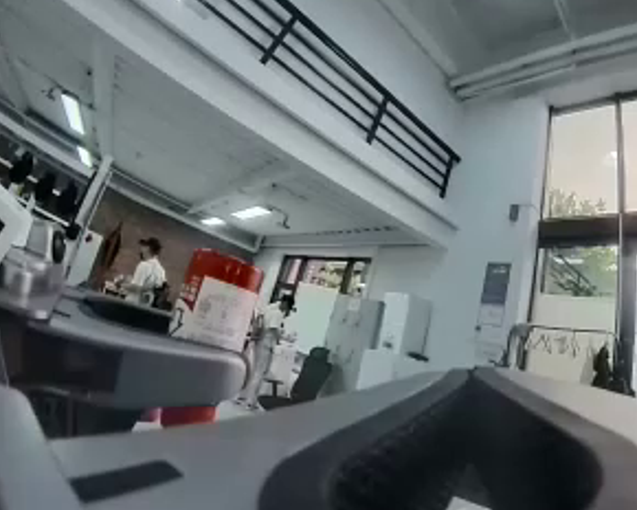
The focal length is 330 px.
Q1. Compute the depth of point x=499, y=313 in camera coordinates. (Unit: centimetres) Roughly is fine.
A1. approx. 295cm

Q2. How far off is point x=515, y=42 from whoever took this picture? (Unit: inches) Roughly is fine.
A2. approx. 143in

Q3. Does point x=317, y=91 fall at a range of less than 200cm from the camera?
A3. no

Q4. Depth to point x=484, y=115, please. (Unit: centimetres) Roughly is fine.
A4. approx. 395cm

